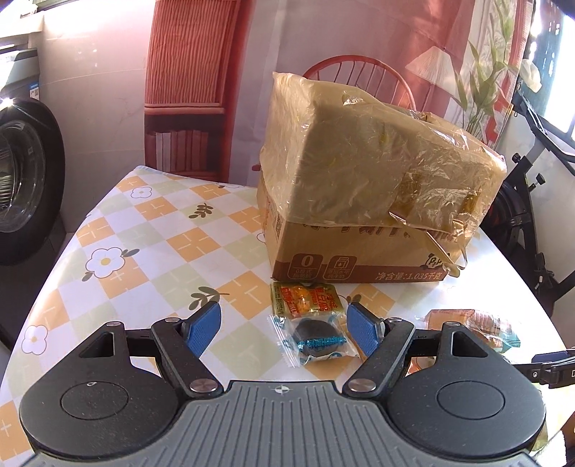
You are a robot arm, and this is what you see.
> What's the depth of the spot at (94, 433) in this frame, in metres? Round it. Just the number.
0.03
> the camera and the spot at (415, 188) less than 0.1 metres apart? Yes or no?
no
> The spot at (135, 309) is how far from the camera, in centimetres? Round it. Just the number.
25
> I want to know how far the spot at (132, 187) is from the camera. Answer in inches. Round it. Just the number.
17
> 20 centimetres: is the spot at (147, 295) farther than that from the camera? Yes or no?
yes
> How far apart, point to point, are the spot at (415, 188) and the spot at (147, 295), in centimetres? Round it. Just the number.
31
